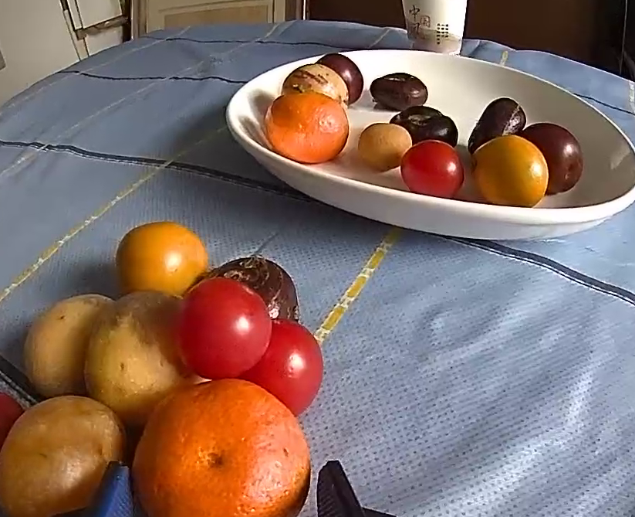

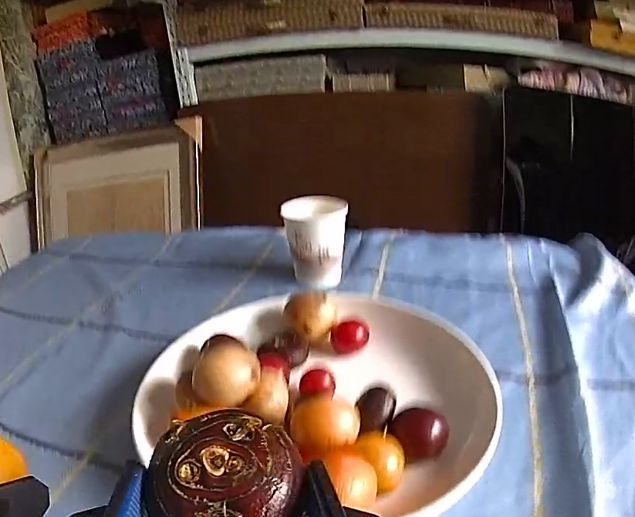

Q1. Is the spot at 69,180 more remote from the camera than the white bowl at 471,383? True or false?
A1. true

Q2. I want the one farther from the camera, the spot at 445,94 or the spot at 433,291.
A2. the spot at 445,94

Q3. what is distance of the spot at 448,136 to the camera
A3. 123.1 cm

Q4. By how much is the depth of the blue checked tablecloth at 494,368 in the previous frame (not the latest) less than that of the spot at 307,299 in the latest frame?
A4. 23.1 cm

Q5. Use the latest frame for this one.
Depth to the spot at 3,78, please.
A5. 133.3 cm

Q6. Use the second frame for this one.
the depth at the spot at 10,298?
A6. 54.4 cm

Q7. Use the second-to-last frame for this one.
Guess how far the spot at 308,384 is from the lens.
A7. 13.9 cm

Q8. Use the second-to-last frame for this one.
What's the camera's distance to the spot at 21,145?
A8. 37.6 cm

